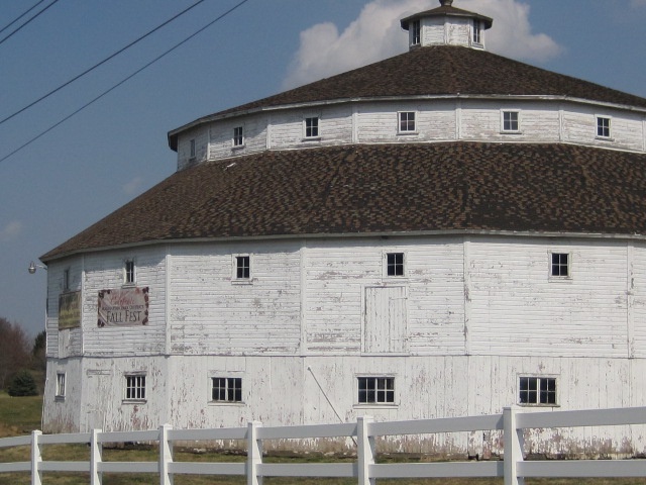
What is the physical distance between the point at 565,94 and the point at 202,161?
470 inches

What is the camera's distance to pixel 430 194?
100ft

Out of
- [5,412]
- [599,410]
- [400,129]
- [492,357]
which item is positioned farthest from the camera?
[5,412]

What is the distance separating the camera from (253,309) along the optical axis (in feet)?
101

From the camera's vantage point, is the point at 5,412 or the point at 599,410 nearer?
the point at 599,410

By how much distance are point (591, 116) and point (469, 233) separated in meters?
8.04

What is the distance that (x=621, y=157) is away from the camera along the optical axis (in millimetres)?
34281

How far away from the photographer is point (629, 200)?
3128 centimetres

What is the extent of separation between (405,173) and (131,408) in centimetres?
1024

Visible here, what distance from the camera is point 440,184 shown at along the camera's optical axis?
31.0 metres

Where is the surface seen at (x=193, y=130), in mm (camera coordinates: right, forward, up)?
(-4393, 38969, 3778)

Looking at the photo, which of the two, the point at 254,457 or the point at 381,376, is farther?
the point at 381,376

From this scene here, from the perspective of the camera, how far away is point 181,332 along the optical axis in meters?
31.7

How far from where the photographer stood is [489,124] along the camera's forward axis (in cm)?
3391

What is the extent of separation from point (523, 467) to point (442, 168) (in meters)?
22.0

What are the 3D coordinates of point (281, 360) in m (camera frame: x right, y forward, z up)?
(-1.11, 30.42, -3.11)

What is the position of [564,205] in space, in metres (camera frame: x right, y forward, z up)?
(6.39, 30.41, 0.97)

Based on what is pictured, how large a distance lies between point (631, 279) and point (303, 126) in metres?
11.1

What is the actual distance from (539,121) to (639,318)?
7264 millimetres

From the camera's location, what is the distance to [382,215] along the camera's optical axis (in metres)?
30.1

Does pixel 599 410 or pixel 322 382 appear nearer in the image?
pixel 599 410

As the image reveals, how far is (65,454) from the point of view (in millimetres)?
29906

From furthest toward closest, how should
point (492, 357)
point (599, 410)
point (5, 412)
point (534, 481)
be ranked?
1. point (5, 412)
2. point (492, 357)
3. point (534, 481)
4. point (599, 410)
